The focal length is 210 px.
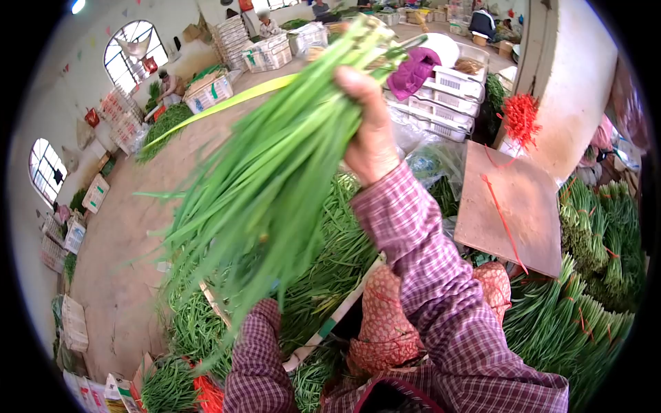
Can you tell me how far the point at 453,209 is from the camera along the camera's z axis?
0.86 metres

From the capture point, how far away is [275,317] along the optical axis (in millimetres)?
502

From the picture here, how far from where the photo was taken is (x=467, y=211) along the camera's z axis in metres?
0.61

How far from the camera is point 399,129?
1.10m

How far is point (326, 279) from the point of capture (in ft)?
1.91

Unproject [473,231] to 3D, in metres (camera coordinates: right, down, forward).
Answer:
(0.448, 0.094, 0.560)

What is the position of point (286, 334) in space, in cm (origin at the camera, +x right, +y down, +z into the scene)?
(-12.7, 36.3, 48.5)

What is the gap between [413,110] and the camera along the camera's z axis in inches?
42.77

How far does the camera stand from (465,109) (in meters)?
0.93

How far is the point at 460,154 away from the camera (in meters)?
0.93

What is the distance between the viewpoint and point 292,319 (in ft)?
1.66
